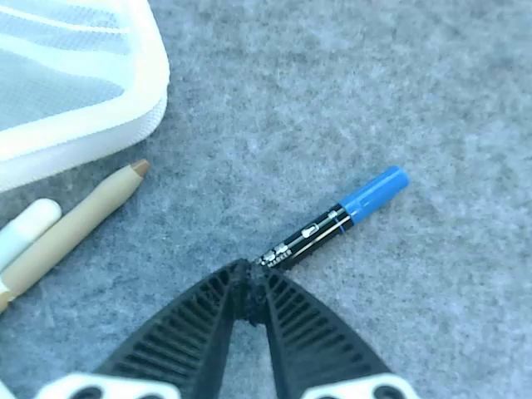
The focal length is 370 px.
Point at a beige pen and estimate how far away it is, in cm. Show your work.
Pixel: (113, 191)
Opposite edges: (59, 220), (79, 243)
Span in pixels = sqrt((79 - 59)^2 + (243 - 220)^2) = 30 px
Actual span: about 1.0 cm
Depth = focal length * actual span / span in pixels = 370 * 1.0 / 30 = 12.3 cm
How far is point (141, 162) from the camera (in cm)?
13.8
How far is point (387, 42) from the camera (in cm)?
14.1
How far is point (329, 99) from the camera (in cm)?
13.9
